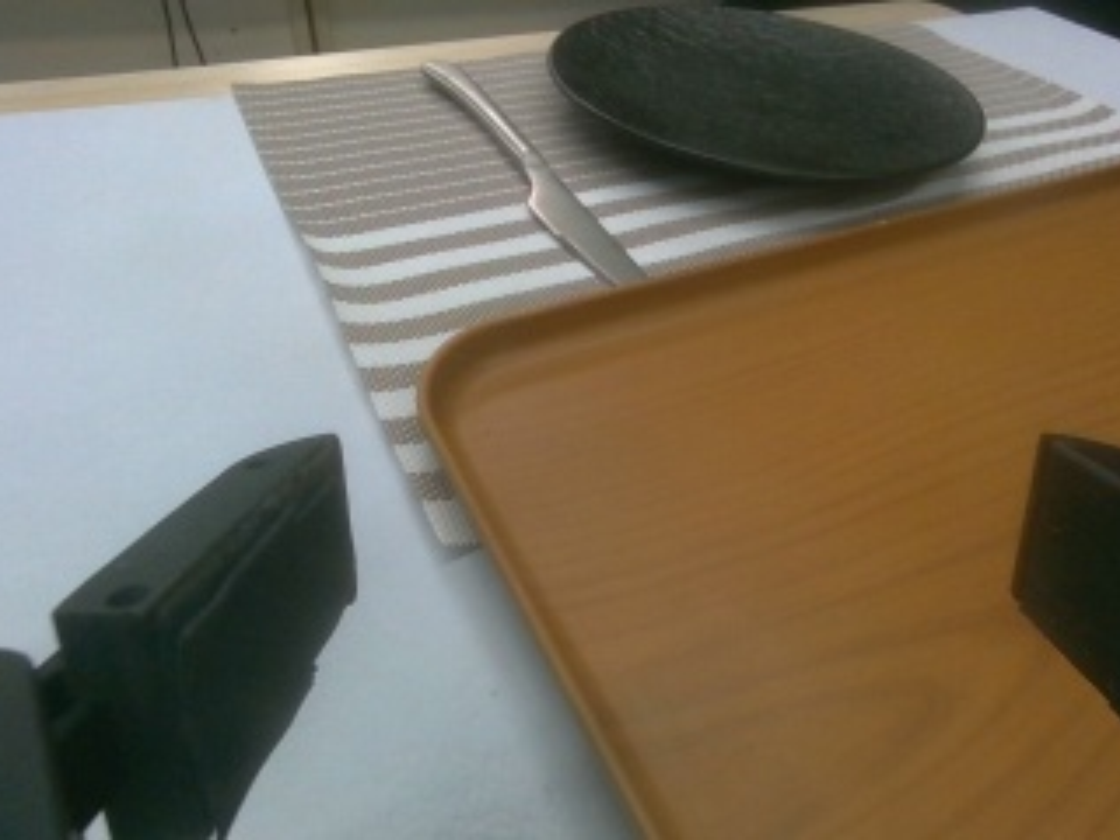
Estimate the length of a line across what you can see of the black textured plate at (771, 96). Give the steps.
Actual span: about 20.1 cm
Opposite edges: (551, 51), (976, 136)
Span in the image = sqrt((976 - 551)^2 + (136 - 51)^2) = 433 px
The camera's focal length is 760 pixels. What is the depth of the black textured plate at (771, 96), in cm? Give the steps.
Depth = focal length * actual span / span in the image = 760 * 20.1 / 433 = 35.3 cm
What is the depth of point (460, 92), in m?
0.362
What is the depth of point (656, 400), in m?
0.223
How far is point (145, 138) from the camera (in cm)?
31.7
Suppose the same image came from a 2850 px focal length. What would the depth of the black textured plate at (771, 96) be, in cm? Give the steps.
Depth = focal length * actual span / span in the image = 2850 * 20.1 / 433 = 132.3 cm
